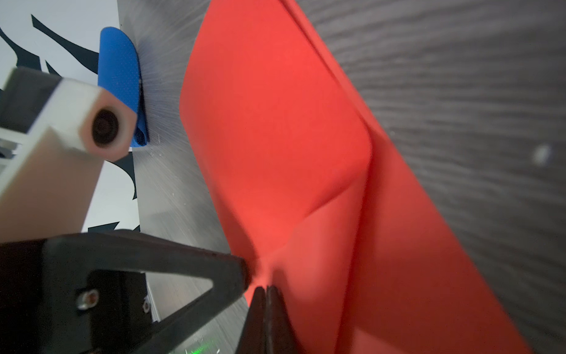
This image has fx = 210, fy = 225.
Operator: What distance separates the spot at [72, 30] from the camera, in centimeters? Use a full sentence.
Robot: From the lens, the spot at [72, 30] is about 36.3 cm away.
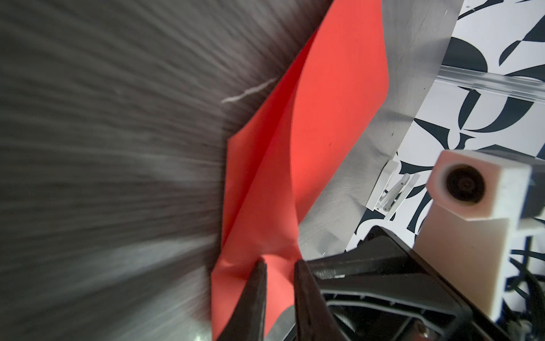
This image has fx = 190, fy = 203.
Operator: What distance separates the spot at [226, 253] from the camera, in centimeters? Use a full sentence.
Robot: From the lens, the spot at [226, 253] is about 8.3 cm away.
